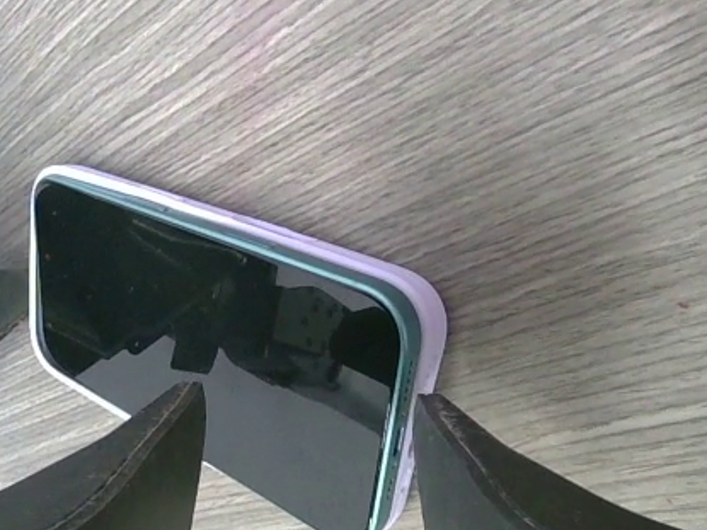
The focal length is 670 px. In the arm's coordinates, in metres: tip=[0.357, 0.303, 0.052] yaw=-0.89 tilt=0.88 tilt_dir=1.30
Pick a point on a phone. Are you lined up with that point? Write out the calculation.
Phone: at (309, 339)
Where the gripper would land if lowered straight down: (345, 394)
Error right in the picture ≈ -0.011 m
Error up in the picture ≈ 0.012 m
Picture right, in the arm's axes = (cos(yaw), sin(yaw)) = (cos(-0.89), sin(-0.89)) = (0.629, -0.777)
Picture up, in the arm's axes = (-sin(yaw), cos(yaw)) = (0.777, 0.629)
Move = error right × picture right + error up × picture up = -0.011 × (0.629, -0.777) + 0.012 × (0.777, 0.629) = (0.002, 0.016) m
Goal = tip + move = (0.357, 0.303) + (0.002, 0.016) = (0.359, 0.319) m
Distance to move = √(0.002² + 0.016²) = 0.016 m
Lined up (within 0.02 m)? 0.016 < 0.02, so yes
